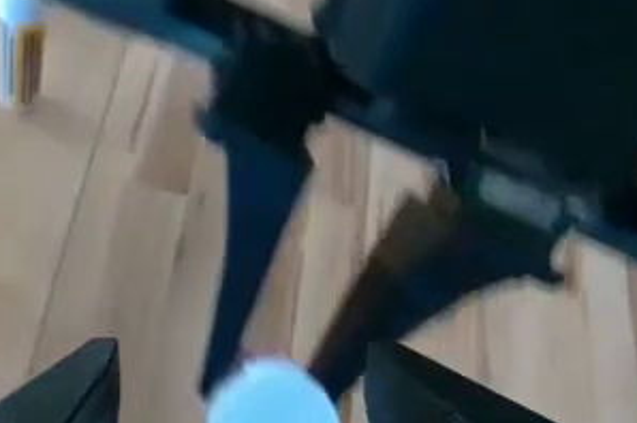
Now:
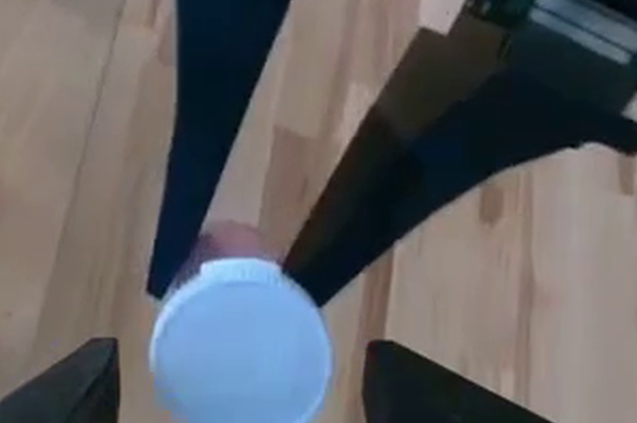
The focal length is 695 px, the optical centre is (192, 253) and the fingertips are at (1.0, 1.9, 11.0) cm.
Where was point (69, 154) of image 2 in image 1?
[48, 254]
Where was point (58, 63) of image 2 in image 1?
[41, 178]
